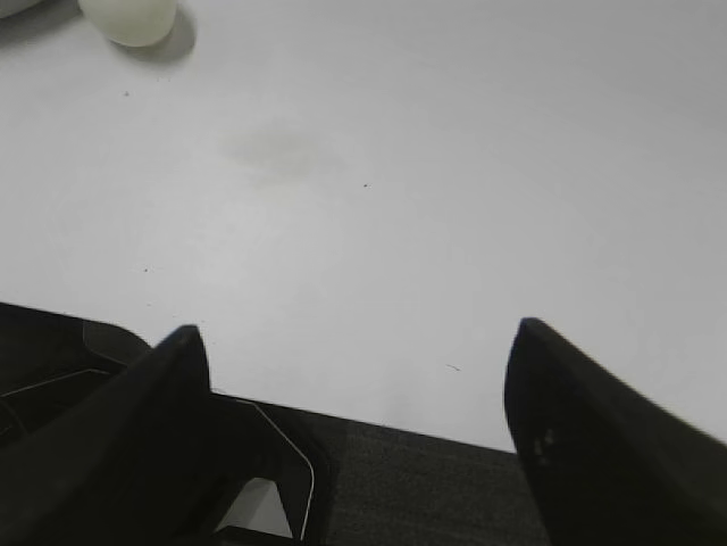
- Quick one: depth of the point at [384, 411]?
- That's 29.3 cm.
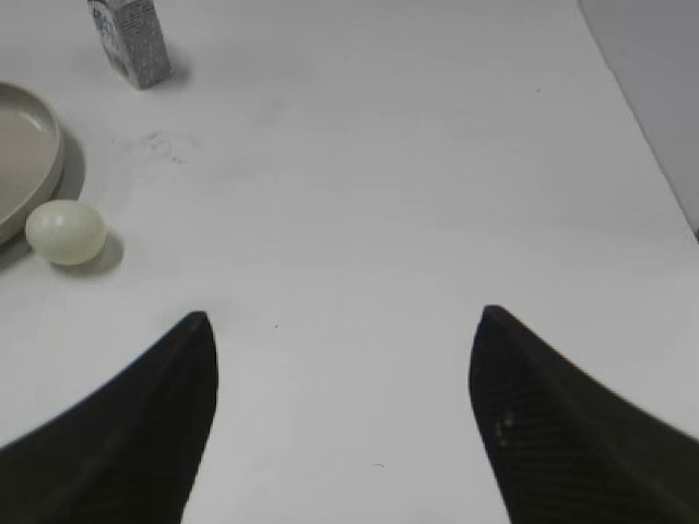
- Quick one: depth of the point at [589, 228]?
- That's 42.2 cm.
